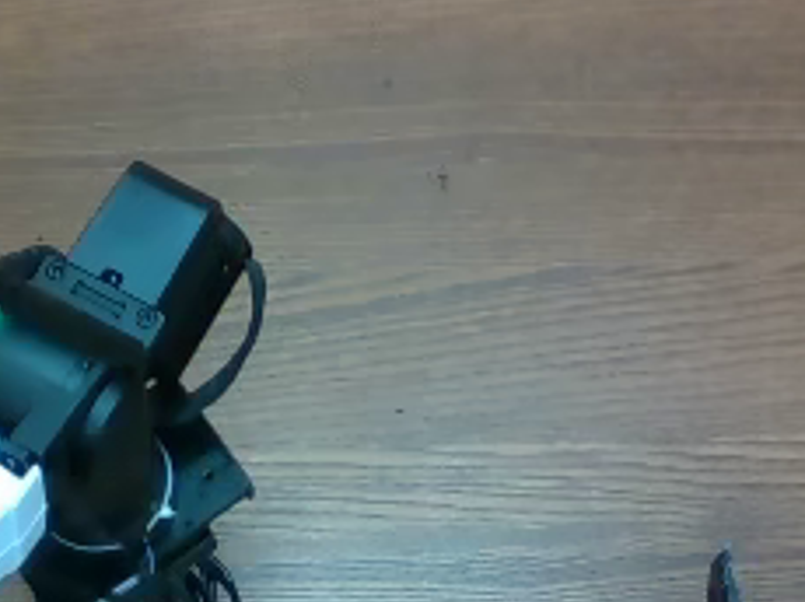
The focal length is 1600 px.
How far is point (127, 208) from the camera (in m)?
0.565
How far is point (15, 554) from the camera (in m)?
0.501
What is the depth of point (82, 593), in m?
0.658
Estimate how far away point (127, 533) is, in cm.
62.9
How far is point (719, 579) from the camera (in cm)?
74.4
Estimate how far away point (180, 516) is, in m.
0.660
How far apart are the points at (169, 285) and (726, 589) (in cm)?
32.6
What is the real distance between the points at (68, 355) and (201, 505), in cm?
17.9
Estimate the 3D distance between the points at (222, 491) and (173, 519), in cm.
2.3
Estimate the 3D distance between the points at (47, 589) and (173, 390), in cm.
10.0
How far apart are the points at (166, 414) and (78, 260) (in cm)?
12.6
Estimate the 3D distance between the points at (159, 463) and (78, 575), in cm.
6.6
